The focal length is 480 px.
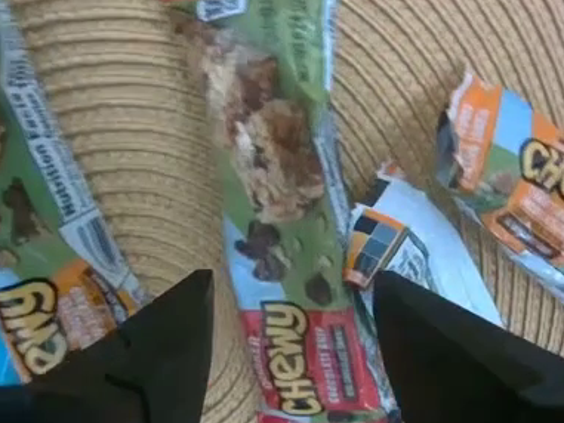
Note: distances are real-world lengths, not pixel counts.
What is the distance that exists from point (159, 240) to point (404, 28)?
0.082 m

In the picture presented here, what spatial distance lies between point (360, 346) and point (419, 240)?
3.2cm

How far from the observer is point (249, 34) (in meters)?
0.104

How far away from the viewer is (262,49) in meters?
0.105

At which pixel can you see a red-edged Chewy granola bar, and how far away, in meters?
(277, 190), 0.112 meters

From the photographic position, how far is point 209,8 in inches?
4.07

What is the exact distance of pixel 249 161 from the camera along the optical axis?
110 millimetres

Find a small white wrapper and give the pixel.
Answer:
(403, 256)

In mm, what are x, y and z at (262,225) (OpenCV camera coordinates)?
(-5, 3, 114)

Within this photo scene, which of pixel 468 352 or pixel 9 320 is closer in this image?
pixel 468 352

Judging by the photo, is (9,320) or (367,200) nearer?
(9,320)

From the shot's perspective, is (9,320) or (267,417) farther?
(267,417)

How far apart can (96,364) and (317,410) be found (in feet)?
0.243

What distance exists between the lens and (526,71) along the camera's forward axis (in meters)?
0.133

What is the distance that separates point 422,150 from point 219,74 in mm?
59

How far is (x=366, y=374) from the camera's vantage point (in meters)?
0.120

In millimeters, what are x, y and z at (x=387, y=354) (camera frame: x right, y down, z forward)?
(21, 29, 98)

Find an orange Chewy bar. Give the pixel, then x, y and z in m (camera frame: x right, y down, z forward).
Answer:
[557, 218], at (0.072, 0.002, 0.130)

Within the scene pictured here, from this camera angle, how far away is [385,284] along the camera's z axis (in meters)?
0.100

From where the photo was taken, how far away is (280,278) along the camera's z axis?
117 millimetres
